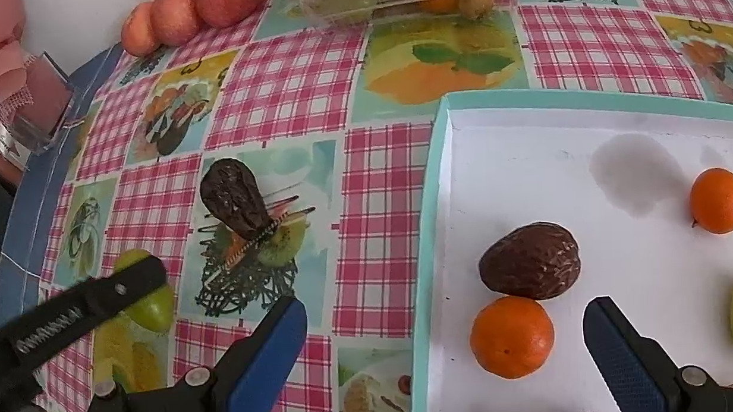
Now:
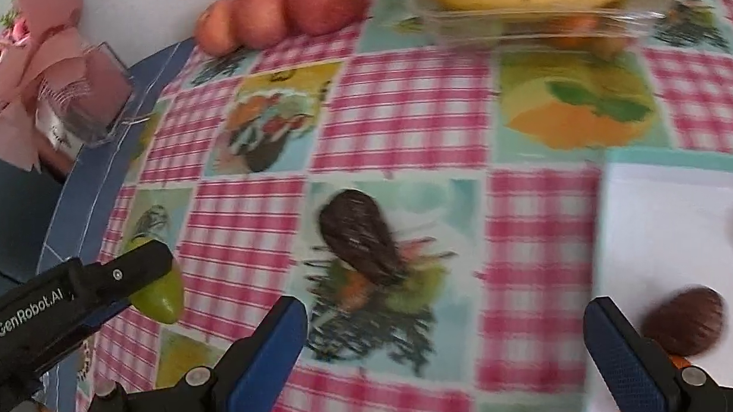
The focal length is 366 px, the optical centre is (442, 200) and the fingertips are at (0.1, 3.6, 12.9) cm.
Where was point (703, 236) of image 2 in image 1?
[567, 179]
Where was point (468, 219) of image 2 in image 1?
[326, 176]
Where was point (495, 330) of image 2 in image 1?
[350, 277]
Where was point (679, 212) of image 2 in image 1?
[535, 154]
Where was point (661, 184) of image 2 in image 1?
[515, 128]
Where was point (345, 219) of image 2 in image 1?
[220, 184]
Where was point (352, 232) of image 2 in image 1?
[225, 194]
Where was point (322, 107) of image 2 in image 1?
[218, 92]
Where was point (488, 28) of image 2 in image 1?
[355, 2]
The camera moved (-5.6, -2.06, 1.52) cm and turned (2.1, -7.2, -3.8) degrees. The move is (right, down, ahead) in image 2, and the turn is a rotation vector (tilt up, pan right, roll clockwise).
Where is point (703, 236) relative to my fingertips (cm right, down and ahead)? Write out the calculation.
Same point in image 1: (567, 179)
Lens distortion: too large to triangulate
Estimated depth ≈ 16.3 cm
Right of the camera ≈ 14.4 cm
Down from the camera ≈ 2.0 cm
Offset = (right, down, depth) − fingertips = (14.4, 2.0, 16.3) − (0.1, 3.6, 12.9) = (14.3, -1.6, 3.4) cm
If I closed now, would that point be between the fingertips? no
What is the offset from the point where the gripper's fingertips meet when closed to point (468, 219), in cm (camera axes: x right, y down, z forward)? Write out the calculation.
Same point in image 1: (326, 176)
Lens distortion: small
Without the rotation = (326, 176) rotated by (-2.1, 7.2, 3.8) degrees = (376, 184)
Parallax in x = 376 − 468 = -92 px
Pixels from centre = 376 − 442 = -66 px
Depth = (focal length × move right − pixels from centre × move ahead) / parallax = (366 × (-5.6) − (-66) × 1.52) / (-92) = (-2049.6 − (-100.32)) / (-92) = -1949.28 / (-92) = 21.2 cm
Right of the camera = (x − centre x) × depth / focal length = (468 − 442) × 21.2 / 366 = 1.5 cm
Down from the camera = (y − centre y) × depth / focal length = (219 − 200) × 21.2 / 366 = 1.1 cm
Offset = (right, down, depth) − fingertips = (1.5, 1.1, 21.2) − (0.1, 3.6, 12.9) = (1.4, -2.5, 8.3) cm
If I closed now, would that point be between the fingertips? no
